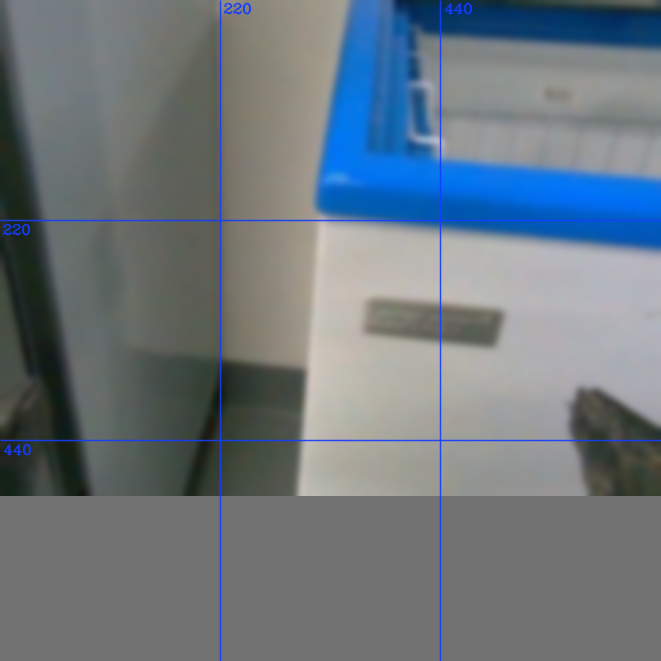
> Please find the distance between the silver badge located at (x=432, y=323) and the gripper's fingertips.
The fingertips are 9.8 inches from the silver badge located at (x=432, y=323).
